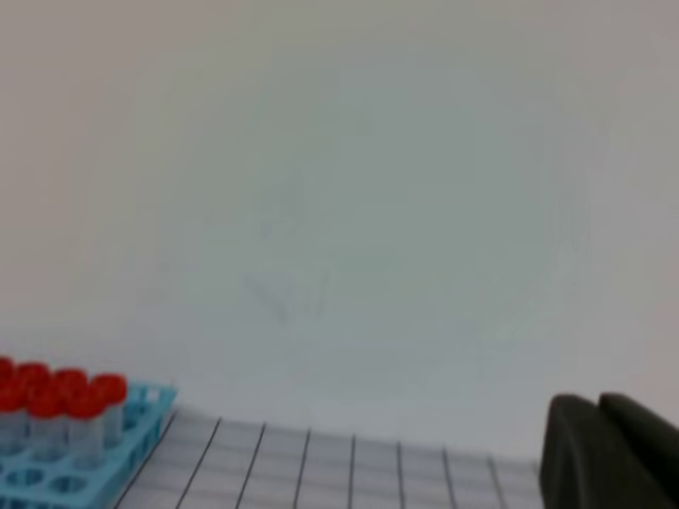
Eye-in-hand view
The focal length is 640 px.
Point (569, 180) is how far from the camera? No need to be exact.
58 cm.
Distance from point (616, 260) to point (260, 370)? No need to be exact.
About 36 cm, straight-line.
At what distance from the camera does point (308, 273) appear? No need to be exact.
It's roughly 63 cm from the lens.
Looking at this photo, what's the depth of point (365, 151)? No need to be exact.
I'd estimate 58 cm.
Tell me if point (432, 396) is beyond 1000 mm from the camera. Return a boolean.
False
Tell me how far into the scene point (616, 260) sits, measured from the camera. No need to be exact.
61 cm, roughly.
